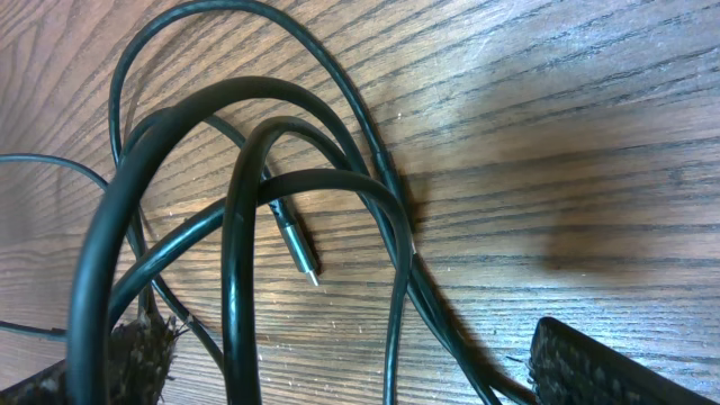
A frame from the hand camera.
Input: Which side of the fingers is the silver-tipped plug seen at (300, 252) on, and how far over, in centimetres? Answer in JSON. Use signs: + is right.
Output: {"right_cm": -2.3}
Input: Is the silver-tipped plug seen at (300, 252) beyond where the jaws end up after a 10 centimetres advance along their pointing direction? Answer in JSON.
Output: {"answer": false}
